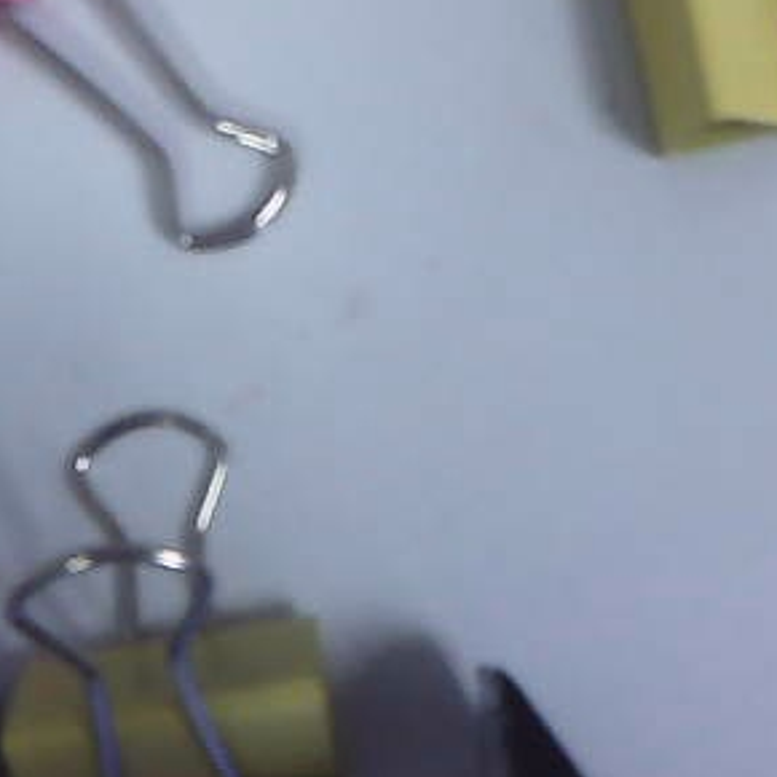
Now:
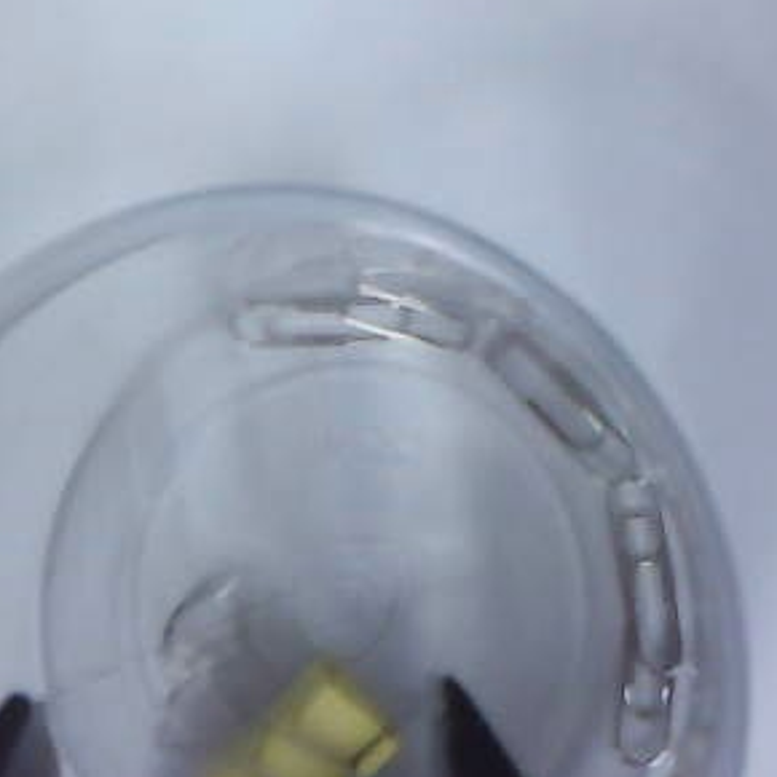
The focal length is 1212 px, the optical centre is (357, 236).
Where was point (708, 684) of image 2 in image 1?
out of view
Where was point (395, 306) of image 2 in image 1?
out of view
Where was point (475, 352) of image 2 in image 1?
out of view
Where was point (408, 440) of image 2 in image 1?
out of view
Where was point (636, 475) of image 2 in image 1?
out of view
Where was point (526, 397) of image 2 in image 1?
out of view
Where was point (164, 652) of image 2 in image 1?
out of view
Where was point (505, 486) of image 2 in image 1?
out of view
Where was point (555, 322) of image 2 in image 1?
out of view
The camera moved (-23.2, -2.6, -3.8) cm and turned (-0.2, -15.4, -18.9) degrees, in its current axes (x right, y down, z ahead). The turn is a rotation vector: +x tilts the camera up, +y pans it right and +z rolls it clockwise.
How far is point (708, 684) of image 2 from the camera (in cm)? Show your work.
In image 1: out of view, so can't triangulate
Estimated depth ~ 17.5 cm
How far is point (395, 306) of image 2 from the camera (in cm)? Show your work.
In image 1: out of view, so can't triangulate
Estimated depth ~ 19.3 cm
